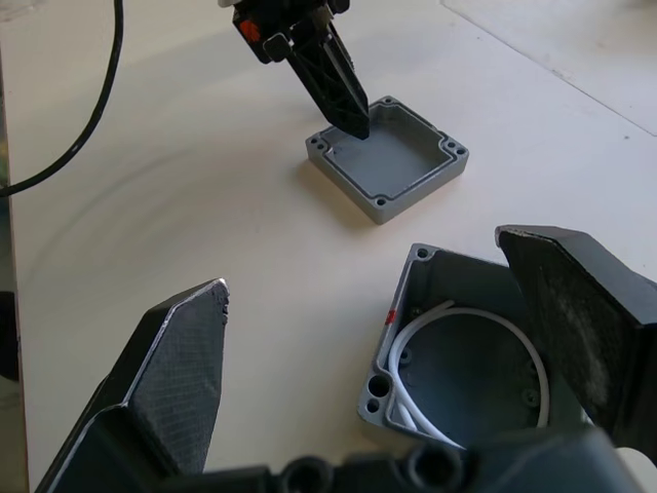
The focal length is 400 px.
how far away is the point at (190, 424) from the camera in this shot 0.074 metres
Looking at this photo, is the point at (320, 52) or the point at (311, 164) farther from where the picture was taken? the point at (311, 164)
From the camera, how far is the point at (445, 370)? 0.193 metres
Is the point at (90, 228) out past 0.2 metres from the camera? Return a boolean. true
Where along the depth axis is the point at (134, 167), counting from the camera? 0.295 metres
Estimate depth: the point at (525, 58). 0.337 metres
Between the point at (320, 52) and the point at (311, 164), how far is it? 0.078 metres
